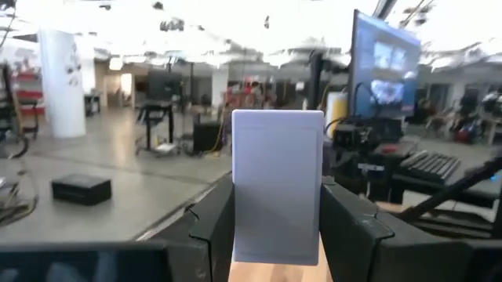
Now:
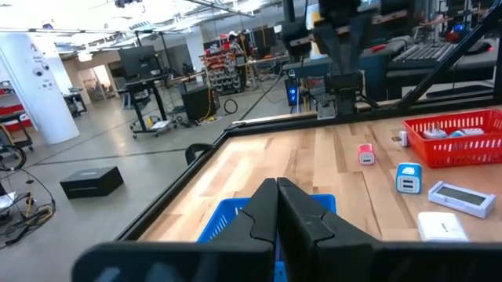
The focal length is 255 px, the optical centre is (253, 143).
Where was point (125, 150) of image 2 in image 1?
[123, 164]
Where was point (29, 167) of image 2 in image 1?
[27, 156]
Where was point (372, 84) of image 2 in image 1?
[377, 182]
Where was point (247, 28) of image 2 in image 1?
[271, 78]
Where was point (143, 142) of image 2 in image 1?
[144, 160]
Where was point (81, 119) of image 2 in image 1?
[92, 120]
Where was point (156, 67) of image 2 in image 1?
[178, 93]
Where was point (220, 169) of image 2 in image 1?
hidden
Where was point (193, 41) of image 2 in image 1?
[218, 77]
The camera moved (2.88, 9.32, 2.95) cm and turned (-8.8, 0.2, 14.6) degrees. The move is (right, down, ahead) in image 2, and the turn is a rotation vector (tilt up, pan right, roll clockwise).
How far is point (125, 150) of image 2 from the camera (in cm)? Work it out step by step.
Same point in image 1: (123, 164)
Lens distortion: small
With the camera's turn undone = (123, 164) rotated by (8.8, -0.2, -14.6) degrees = (128, 157)
Parallax in y = 157 - 150 = 7 px, too small to triangulate
Depth ≈ 377.6 cm
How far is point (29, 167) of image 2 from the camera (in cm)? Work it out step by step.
Same point in image 1: (27, 156)
Lens distortion: small
With the camera's turn undone = (27, 156) rotated by (8.8, -0.2, -14.6) degrees = (34, 173)
Parallax in y = 173 - 167 = 6 px, too small to triangulate
Depth ≈ 384.5 cm
